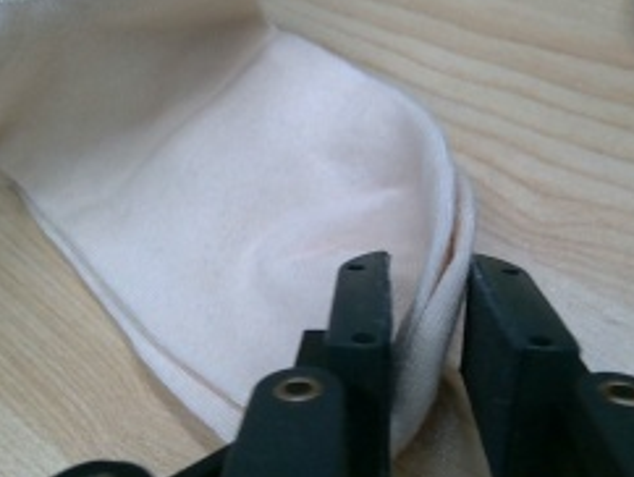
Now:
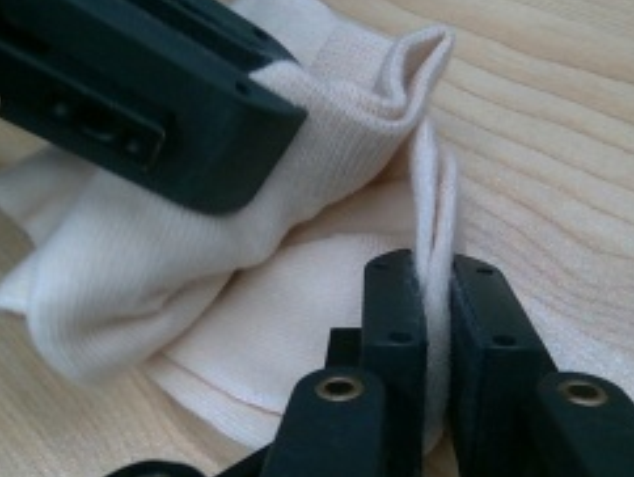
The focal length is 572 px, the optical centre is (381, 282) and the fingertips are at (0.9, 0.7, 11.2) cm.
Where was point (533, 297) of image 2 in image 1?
[492, 235]
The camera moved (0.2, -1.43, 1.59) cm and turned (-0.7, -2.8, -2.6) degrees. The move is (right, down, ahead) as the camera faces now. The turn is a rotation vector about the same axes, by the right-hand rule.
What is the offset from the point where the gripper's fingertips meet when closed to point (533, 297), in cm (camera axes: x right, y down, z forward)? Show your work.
Match in image 1: (492, 235)
Lens distortion: small
With the camera's turn undone = (492, 235) rotated by (0.7, 2.8, 2.6) degrees = (524, 233)
Parallax in y = 233 - 297 = -64 px
Pixels from centre = 233 - 282 = -49 px
Depth = (focal length * move down - pixels from centre * move ahead) / parallax = (572 * (-1.43) - (-49) * 1.59) / (-64) = (-817.96 - (-77.91)) / (-64) = -740.05 / (-64) = 11.6 cm
Right of the camera = (x - centre x) * depth / focal length = (533 - 381) * 11.6 / 572 = 3.1 cm
Down from the camera = (y - centre y) * depth / focal length = (297 - 282) * 11.6 / 572 = 0.3 cm
Offset = (right, down, depth) - fingertips = (3.1, 0.3, 11.6) - (0.9, 0.7, 11.2) = (2.2, -0.4, 0.4) cm
If I closed now, would that point be between the fingertips? maybe
